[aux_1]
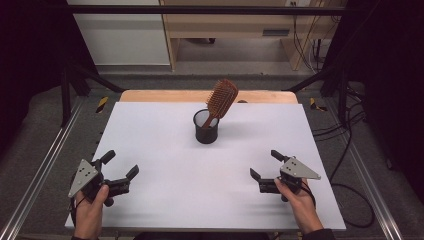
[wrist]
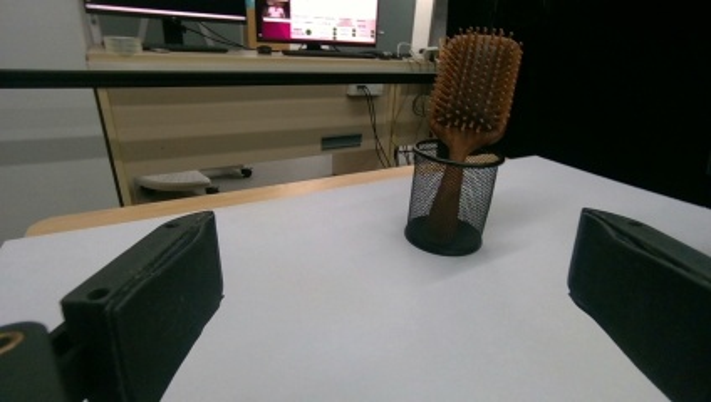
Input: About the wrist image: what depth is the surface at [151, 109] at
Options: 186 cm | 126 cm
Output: 126 cm
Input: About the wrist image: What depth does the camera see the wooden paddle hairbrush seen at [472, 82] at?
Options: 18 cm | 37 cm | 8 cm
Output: 37 cm
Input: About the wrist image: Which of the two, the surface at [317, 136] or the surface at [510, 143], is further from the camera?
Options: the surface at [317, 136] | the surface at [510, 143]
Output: the surface at [317, 136]
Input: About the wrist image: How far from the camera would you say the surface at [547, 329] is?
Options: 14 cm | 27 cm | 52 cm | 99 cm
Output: 27 cm
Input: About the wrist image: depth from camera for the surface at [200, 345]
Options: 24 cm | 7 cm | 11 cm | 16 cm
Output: 24 cm
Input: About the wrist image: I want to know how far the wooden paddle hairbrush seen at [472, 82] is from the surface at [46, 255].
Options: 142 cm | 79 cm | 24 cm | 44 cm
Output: 44 cm
